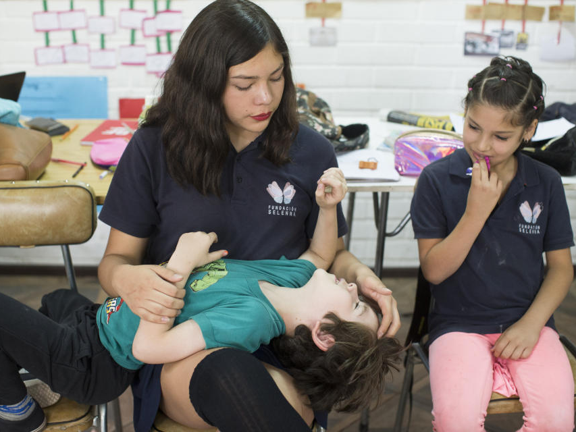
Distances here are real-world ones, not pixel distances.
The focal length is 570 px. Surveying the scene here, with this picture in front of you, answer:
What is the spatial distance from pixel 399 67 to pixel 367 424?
178cm

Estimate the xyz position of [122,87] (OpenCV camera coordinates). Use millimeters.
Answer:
(-846, -658, 2888)

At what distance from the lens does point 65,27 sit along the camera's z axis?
277 cm

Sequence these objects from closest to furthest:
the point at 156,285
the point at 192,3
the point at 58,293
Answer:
the point at 156,285
the point at 58,293
the point at 192,3

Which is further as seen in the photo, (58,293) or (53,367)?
(58,293)

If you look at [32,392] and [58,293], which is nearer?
[32,392]

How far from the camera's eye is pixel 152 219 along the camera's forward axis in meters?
1.46

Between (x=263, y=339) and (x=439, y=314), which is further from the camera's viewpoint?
(x=439, y=314)

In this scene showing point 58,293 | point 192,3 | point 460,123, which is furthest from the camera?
point 192,3

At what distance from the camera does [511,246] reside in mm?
1600

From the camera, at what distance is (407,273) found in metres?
3.29

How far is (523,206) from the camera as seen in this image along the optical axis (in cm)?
160

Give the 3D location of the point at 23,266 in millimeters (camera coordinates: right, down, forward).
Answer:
(-1486, 286, 3158)

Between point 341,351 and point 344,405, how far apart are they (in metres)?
0.16

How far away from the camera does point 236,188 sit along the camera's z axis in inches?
57.3

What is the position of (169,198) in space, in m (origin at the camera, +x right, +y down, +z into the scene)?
(-0.30, -0.04, 1.43)

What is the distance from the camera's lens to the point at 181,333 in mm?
1169

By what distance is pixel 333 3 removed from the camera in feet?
9.15

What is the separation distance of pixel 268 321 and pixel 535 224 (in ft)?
2.78

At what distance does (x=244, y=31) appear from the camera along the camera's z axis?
50.6 inches

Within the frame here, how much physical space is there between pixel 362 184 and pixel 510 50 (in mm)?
1600

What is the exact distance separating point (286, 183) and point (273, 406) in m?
0.59

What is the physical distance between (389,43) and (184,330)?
2.17 metres
